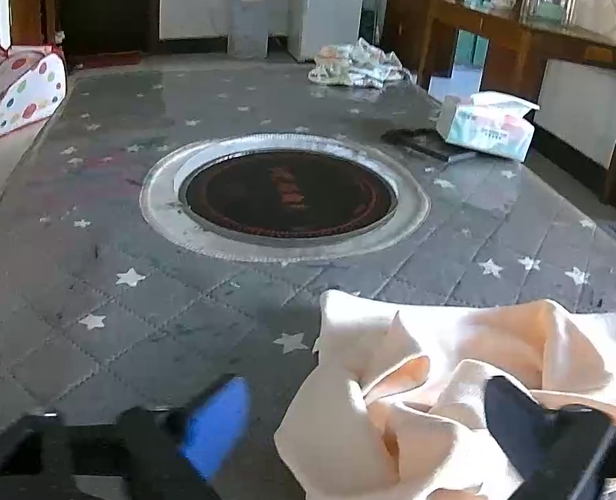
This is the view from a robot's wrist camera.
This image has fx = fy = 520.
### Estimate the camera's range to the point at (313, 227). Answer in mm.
approximately 506mm

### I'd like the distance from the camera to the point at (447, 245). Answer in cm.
approximately 48.6cm

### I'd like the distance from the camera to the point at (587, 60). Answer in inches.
approximately 68.2in

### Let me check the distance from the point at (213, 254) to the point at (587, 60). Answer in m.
approximately 1.911m

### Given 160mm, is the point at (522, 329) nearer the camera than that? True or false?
false

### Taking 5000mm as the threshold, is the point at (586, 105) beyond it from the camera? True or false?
false

